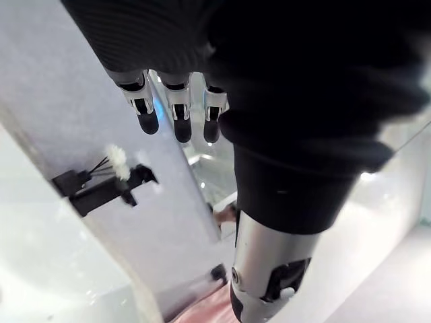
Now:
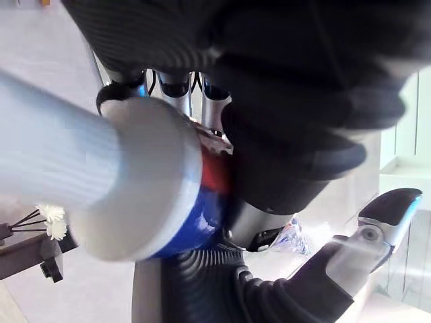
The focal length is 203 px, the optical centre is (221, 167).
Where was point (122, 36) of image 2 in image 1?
on the gripper
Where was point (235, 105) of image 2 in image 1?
on the gripper
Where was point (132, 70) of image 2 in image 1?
on the gripper
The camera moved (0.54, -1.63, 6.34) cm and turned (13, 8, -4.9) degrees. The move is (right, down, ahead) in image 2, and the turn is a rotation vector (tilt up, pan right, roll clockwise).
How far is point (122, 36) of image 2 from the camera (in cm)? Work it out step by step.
Same point in image 1: it moves with the camera, so can't triangulate
Depth ≈ 6.1 cm
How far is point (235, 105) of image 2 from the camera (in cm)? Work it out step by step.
Same point in image 1: it moves with the camera, so can't triangulate
Depth ≈ 6.5 cm
